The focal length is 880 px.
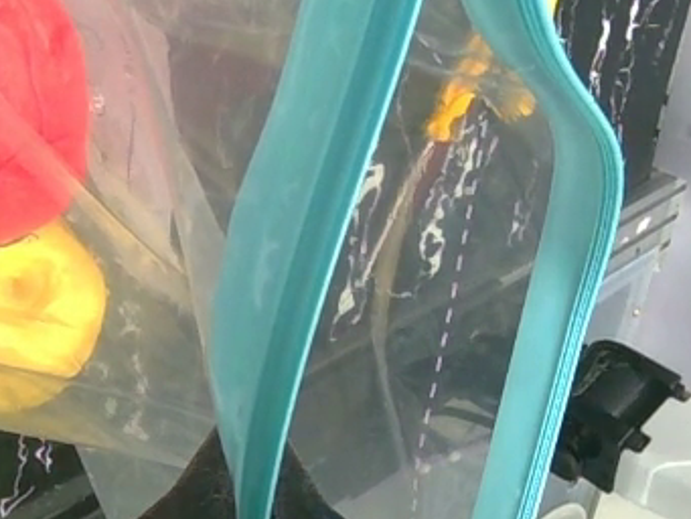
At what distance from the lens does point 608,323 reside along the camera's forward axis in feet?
2.767

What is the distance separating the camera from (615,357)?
57.1 centimetres

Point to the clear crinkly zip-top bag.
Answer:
(90,21)

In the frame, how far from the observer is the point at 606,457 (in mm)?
543

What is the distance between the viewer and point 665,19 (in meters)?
0.673

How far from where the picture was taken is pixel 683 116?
0.776 meters

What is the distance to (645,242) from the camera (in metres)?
0.819

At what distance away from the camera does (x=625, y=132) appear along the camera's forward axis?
70.4 cm
